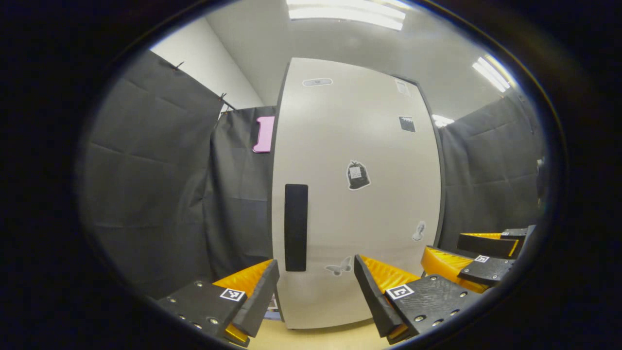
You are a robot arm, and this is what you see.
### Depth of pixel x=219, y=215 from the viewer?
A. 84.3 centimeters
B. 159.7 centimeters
A

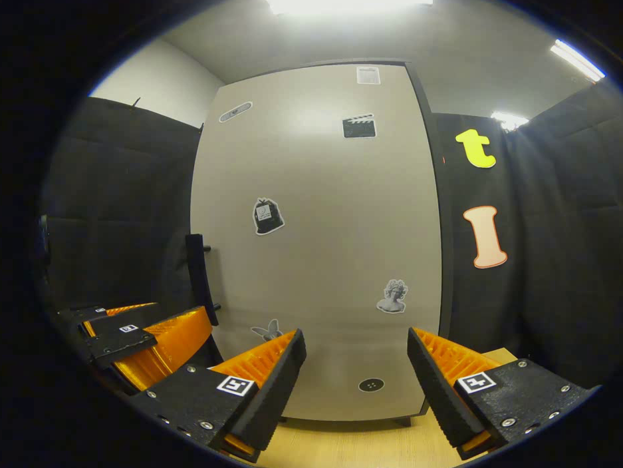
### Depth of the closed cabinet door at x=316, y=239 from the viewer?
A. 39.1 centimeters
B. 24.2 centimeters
B

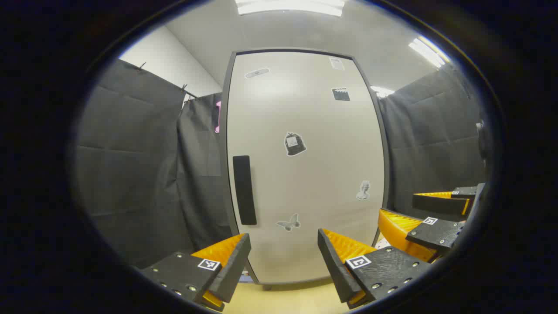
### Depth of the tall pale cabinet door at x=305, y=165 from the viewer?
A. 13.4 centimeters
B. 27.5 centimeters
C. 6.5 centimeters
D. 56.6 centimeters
B

